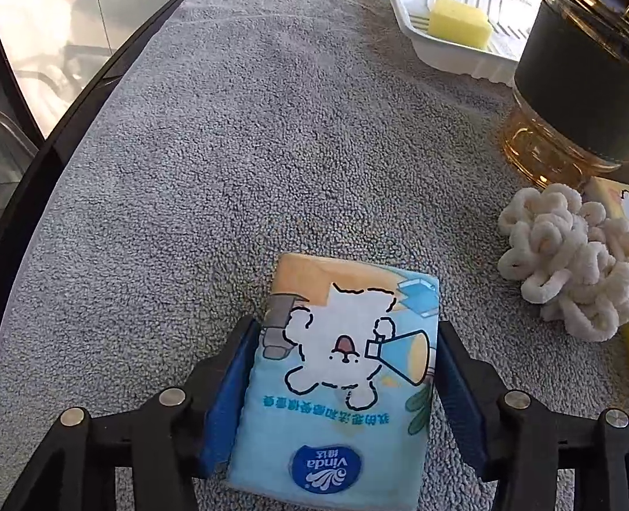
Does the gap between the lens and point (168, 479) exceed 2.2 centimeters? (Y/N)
Y
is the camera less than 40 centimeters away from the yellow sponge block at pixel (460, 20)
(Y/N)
Y
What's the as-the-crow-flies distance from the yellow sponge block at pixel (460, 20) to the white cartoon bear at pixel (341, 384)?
approximately 28.9 centimeters
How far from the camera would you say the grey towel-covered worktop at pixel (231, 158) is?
approximately 17.0 centimeters
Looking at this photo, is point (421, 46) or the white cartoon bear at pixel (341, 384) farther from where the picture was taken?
point (421, 46)
